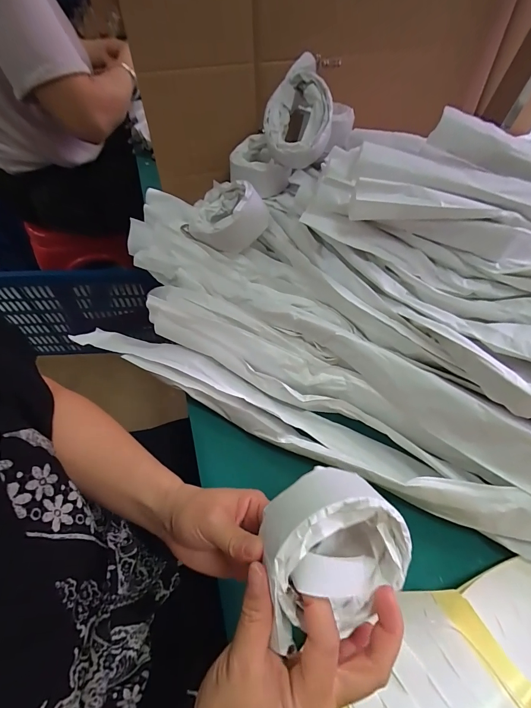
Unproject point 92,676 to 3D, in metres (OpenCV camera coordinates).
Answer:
(-0.139, 0.260, 0.273)

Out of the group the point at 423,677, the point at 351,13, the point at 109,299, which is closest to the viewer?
the point at 423,677

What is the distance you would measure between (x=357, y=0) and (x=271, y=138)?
0.290 metres

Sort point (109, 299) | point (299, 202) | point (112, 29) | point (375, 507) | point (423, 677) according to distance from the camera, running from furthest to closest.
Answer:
point (112, 29)
point (109, 299)
point (299, 202)
point (423, 677)
point (375, 507)

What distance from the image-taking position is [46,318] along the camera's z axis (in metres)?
1.130

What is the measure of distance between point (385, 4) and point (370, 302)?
1.747ft

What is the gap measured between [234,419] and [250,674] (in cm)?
24.1

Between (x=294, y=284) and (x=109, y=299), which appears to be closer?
(x=294, y=284)

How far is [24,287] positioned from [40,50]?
62.6 centimetres

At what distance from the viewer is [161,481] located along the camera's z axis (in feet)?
1.025

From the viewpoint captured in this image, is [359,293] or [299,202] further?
[299,202]

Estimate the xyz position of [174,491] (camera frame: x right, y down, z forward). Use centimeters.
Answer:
(-7.9, 12.0, 29.6)

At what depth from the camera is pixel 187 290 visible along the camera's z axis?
0.475 m

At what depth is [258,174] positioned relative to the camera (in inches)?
19.64

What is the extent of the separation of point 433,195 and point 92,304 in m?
1.026

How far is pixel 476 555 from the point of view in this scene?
1.173ft

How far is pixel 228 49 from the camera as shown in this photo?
1.441ft

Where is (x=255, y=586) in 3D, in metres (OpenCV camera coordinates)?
(-0.006, 0.141, 0.207)

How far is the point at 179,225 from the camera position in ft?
1.827

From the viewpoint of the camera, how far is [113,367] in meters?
1.304

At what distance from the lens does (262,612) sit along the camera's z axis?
0.663ft

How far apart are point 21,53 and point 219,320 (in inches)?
24.89

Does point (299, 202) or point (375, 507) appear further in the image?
point (299, 202)
